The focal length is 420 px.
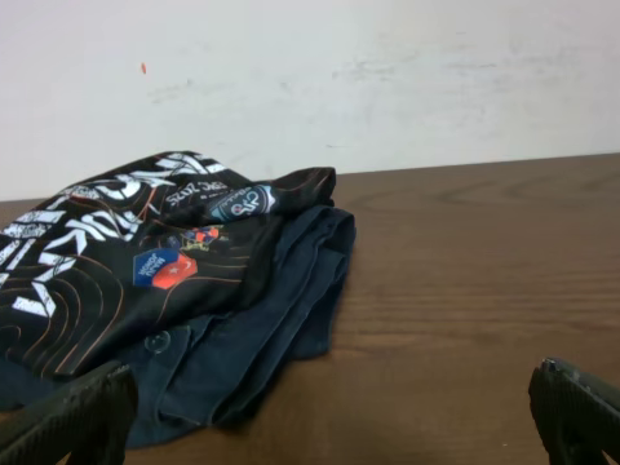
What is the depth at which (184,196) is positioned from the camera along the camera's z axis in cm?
35.9

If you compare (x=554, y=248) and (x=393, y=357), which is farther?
(x=554, y=248)

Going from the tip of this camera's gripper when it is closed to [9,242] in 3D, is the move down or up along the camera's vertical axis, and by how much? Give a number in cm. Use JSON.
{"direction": "up", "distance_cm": 2.7}

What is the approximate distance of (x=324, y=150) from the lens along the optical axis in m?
0.597

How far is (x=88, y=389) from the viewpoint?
0.081 m

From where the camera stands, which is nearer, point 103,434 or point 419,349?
point 103,434

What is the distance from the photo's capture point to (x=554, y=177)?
0.553 metres

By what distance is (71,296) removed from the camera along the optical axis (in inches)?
9.86

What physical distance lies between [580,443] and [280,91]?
1.767ft

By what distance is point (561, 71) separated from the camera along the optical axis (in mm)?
546

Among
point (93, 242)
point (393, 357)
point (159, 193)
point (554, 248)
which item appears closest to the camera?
point (93, 242)

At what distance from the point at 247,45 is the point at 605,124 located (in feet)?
1.694

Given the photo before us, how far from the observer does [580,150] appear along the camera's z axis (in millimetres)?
600

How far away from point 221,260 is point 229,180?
147 millimetres

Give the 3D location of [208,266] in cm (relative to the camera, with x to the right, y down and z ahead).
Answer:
(-6.4, 2.2, 27.2)

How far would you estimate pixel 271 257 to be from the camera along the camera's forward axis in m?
0.315

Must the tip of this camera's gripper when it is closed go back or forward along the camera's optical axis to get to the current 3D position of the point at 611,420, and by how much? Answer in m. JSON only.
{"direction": "back", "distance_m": 0.029}

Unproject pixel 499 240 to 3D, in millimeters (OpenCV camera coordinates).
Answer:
(202, 9, 434)

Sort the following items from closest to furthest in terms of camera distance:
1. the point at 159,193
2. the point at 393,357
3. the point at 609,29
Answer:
the point at 393,357, the point at 159,193, the point at 609,29

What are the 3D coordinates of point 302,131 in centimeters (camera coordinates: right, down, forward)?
(-0.9, -14.0, 58.3)

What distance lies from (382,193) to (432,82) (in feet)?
0.536

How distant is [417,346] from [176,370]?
0.179 m

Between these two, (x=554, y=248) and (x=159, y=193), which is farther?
(x=554, y=248)

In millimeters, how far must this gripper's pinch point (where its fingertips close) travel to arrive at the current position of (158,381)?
171

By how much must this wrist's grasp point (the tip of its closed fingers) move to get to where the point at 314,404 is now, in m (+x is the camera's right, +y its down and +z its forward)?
(-0.001, 0.084, 0.191)

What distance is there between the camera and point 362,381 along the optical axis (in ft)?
0.977

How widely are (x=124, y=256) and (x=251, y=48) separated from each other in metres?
0.361
